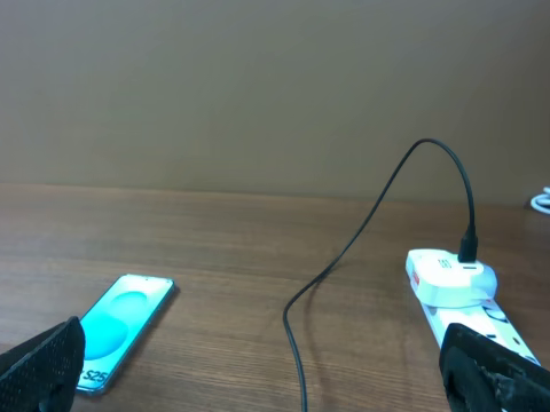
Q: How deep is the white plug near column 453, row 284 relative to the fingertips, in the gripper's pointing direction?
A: 201 mm
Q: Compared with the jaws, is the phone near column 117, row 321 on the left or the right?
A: Left
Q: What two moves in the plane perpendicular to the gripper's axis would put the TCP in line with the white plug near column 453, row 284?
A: 170 mm right, then 131 mm down
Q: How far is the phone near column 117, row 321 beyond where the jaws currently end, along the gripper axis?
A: 210 mm
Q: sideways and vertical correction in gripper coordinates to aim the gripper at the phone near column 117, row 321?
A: 143 mm left, then 183 mm down
